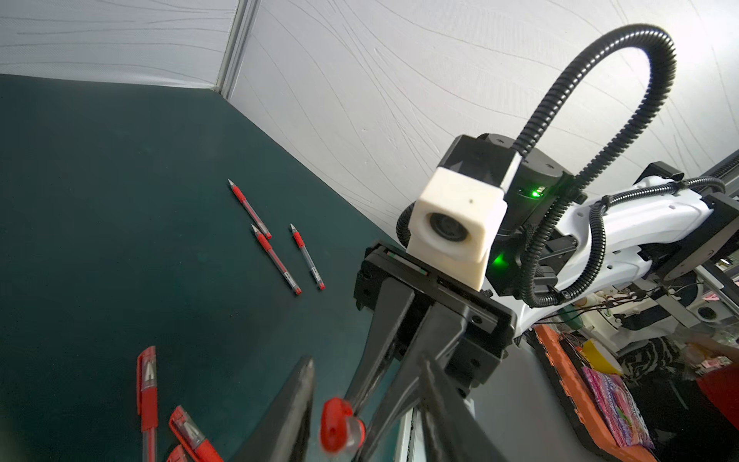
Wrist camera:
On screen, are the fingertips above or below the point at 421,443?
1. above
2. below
1. above

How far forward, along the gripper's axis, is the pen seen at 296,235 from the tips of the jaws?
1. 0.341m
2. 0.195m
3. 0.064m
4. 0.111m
1. 0.341m

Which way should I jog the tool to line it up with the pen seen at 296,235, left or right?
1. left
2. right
1. left

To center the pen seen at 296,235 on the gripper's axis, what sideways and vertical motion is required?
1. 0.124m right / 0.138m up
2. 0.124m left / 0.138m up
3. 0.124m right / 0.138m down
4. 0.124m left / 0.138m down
4. 0.124m left / 0.138m down

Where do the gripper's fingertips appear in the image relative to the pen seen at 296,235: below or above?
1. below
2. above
1. below

